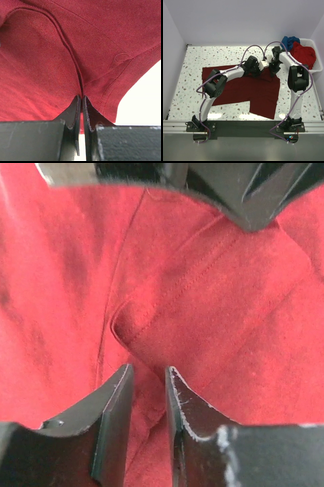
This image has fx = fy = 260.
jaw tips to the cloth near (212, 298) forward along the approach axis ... 4.0 cm.
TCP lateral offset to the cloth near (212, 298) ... Right: 3.9 cm.
